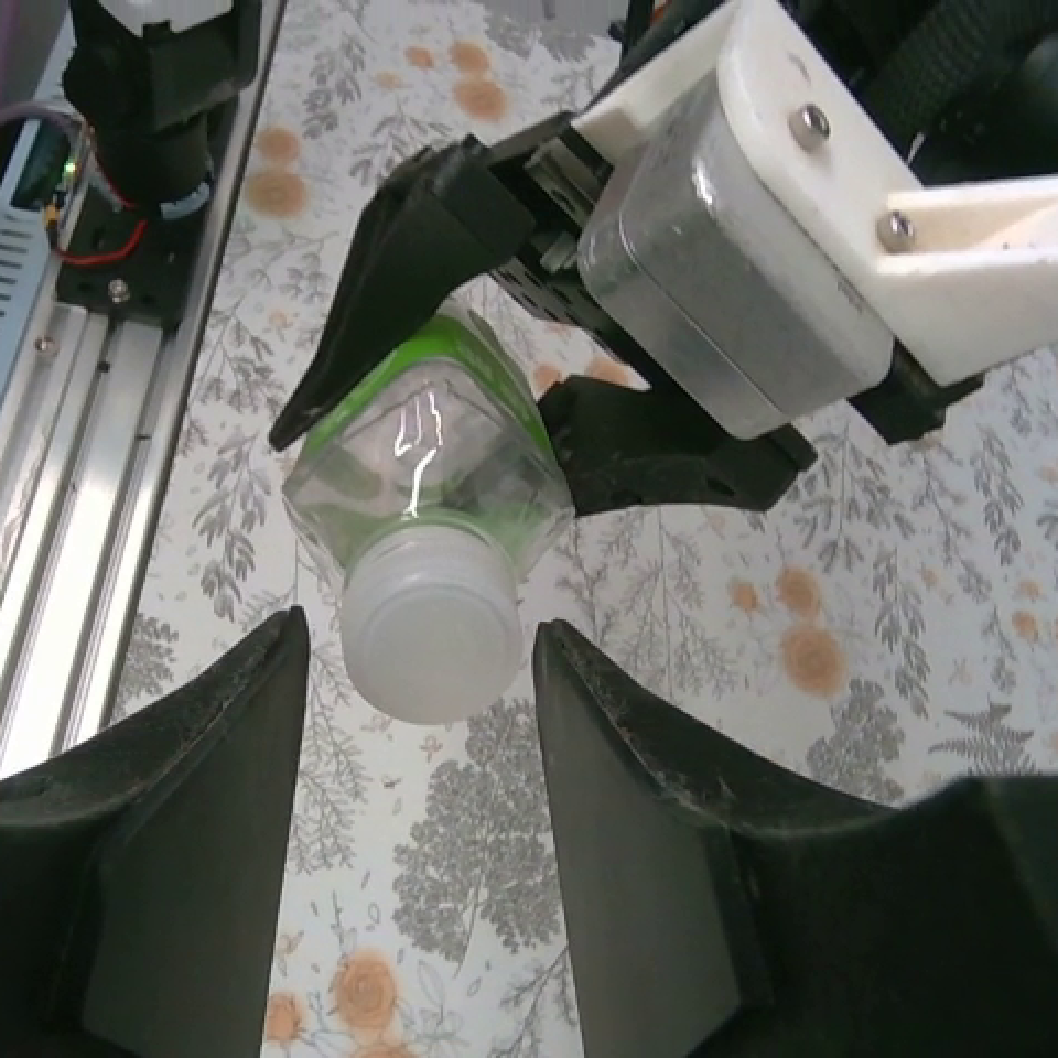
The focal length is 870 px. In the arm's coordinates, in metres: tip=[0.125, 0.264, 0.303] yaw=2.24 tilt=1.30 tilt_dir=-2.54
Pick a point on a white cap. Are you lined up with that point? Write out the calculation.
White cap: at (430, 631)
Where the gripper would land if lowered vertically: (419, 637)
Gap right in the image ≈ 0.001 m
Gap up in the image ≈ 0.000 m
Image right, in the arm's axes = (cos(yaw), sin(yaw)) = (cos(2.24), sin(2.24)) = (-0.620, 0.784)
Image up, in the arm's axes = (-sin(yaw), cos(yaw)) = (-0.784, -0.620)
Move = gap right · image right + gap up · image up = 0.001 · (-0.620, 0.784) + 0.000 · (-0.784, -0.620) = (-0.001, 0.001) m
Goal = tip + move = (0.125, 0.264) + (-0.001, 0.001) = (0.124, 0.265) m
Distance to move = √((-0.001)² + 0.001²) = 0.001 m
Lined up (within 0.02 m)? 0.001 < 0.02, so yes
